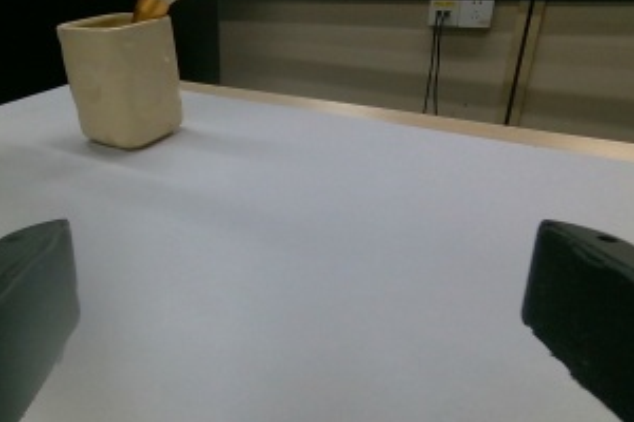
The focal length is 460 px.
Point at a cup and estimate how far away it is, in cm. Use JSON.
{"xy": [119, 53], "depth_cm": 37.5}
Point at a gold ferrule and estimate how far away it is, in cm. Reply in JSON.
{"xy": [151, 9], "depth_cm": 39.9}
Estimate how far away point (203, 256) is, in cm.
27.2
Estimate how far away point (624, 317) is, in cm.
6.8
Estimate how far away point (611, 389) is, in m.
0.071
